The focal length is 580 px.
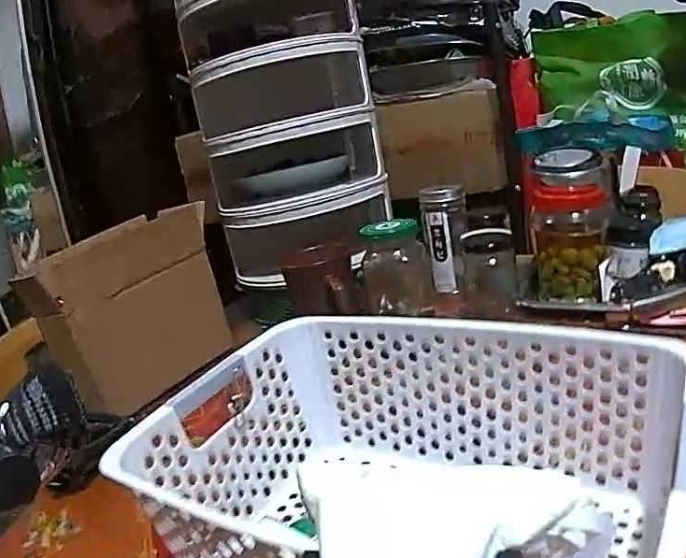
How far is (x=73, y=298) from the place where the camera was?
0.572 metres

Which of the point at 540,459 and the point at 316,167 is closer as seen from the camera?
the point at 540,459

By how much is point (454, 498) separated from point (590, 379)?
0.254 metres

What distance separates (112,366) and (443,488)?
1.859 ft

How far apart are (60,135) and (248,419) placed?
899 mm

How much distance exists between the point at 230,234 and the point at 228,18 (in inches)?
11.96

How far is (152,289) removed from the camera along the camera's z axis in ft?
2.140

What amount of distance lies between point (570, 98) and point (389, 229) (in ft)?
2.243

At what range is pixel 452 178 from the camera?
1.093m

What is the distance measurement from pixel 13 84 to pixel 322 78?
7.009ft

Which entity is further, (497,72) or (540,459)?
(497,72)

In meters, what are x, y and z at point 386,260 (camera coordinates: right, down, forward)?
(0.045, -0.020, 0.602)

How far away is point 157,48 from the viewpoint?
127.2cm

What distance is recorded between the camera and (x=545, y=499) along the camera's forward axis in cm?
11.4

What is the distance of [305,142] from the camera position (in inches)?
28.82

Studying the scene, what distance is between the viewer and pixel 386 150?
113.0 centimetres

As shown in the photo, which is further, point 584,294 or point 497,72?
point 497,72

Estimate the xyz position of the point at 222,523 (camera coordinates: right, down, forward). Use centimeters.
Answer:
(-5.4, 10.3, 22.9)

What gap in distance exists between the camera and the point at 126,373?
2.042 ft

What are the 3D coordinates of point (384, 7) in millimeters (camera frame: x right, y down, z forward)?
(68, -562, 1084)

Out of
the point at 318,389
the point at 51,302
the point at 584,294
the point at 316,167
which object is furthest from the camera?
the point at 316,167

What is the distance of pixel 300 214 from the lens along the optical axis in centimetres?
72.8

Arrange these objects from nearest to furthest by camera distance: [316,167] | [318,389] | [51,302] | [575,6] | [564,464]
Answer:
[564,464], [318,389], [51,302], [316,167], [575,6]
